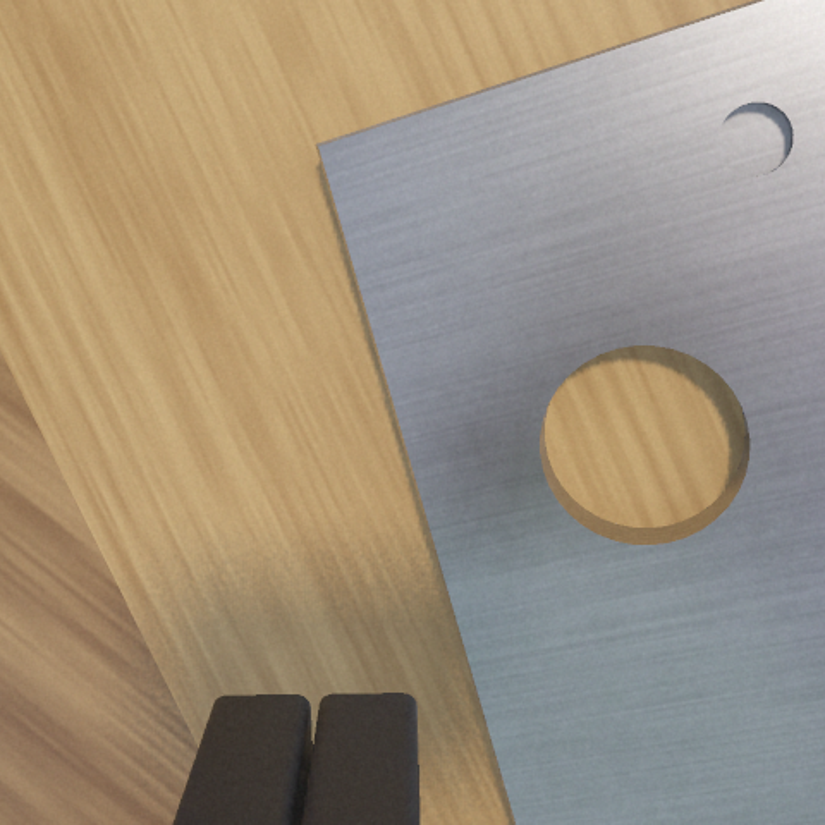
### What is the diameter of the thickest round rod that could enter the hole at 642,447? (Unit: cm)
2.8 cm.

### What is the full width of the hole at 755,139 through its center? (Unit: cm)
0.9 cm.

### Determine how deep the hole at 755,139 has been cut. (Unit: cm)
0.3 cm.

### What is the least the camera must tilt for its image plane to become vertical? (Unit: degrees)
74°.

